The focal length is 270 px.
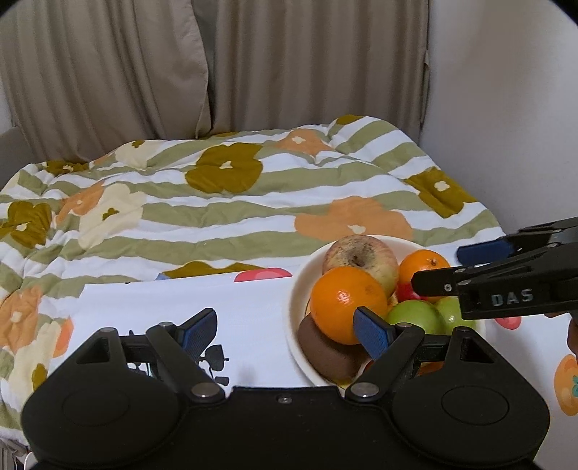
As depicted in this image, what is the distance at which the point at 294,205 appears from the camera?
704 mm

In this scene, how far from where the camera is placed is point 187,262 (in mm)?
597

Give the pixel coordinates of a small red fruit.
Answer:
(406, 291)

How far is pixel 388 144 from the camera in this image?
2.918 ft

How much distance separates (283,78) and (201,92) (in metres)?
0.380

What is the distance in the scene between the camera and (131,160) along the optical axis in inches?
38.37

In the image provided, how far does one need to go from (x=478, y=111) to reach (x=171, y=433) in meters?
1.216

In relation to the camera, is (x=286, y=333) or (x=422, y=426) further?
(x=286, y=333)

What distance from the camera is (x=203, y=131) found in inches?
40.47

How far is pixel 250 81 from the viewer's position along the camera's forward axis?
0.992 m

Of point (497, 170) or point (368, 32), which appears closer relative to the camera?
point (497, 170)

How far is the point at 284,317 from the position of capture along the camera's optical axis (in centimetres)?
22.6

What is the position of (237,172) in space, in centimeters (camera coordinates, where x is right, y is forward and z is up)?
(-14.6, 79.5, 24.1)

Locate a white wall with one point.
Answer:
(506, 107)

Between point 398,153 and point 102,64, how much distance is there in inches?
51.09

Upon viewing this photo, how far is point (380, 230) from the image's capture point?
2.021 feet

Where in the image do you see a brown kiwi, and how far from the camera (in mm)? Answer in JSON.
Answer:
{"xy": [326, 353], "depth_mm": 197}

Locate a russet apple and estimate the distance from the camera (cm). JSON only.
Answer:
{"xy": [359, 254], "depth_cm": 23.3}

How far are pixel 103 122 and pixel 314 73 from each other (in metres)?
1.020

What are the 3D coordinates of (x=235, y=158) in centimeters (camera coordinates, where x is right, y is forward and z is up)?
(-16.1, 83.1, 30.2)

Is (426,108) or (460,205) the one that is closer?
(460,205)

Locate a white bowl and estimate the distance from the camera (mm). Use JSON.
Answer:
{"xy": [300, 275], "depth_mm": 259}

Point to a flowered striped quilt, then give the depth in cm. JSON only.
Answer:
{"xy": [216, 203], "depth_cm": 72.8}
